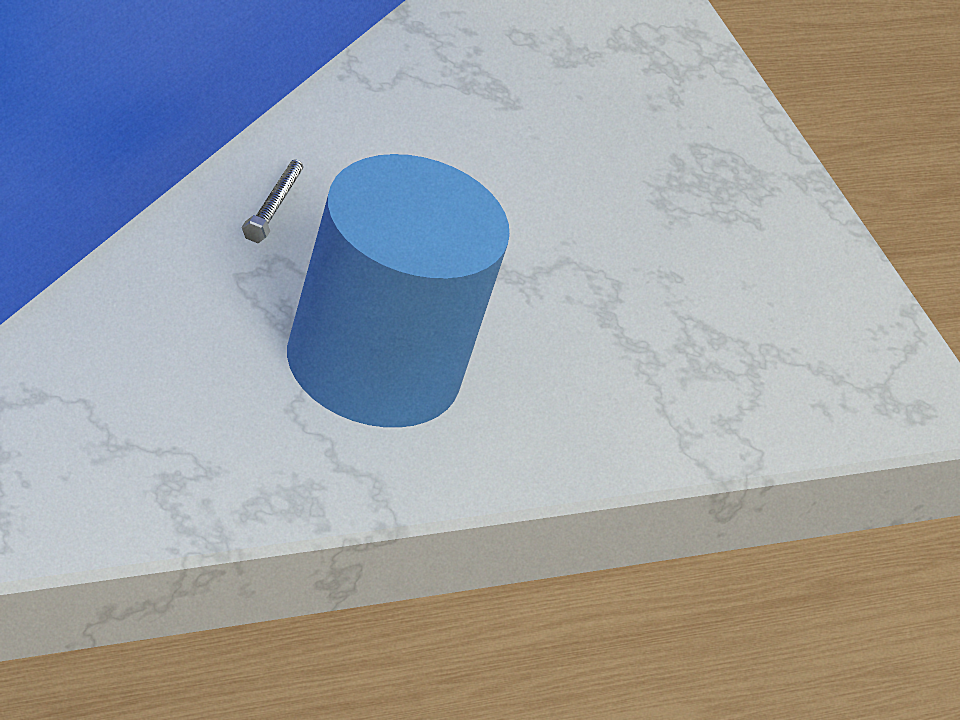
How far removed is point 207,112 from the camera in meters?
0.76

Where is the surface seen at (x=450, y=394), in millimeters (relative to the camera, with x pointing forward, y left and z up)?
(723, 7, -9)

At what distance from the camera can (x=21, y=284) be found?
70.6 centimetres

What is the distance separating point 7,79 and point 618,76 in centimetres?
25.7

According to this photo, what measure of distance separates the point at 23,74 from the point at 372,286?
99 mm

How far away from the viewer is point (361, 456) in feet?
2.32

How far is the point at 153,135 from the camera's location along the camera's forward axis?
73.1 centimetres

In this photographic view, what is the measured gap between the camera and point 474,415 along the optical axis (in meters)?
0.73

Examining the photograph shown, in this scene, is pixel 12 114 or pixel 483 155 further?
pixel 483 155

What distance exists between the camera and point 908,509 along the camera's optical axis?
30.43 inches

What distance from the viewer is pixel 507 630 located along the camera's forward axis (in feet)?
5.21

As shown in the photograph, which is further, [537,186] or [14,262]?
[537,186]

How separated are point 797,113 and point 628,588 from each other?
50.4 cm

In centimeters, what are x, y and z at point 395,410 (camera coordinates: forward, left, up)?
(71.4, 2.1, -1.3)

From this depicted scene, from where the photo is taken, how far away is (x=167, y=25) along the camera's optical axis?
70.3cm

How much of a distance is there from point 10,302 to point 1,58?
91 mm
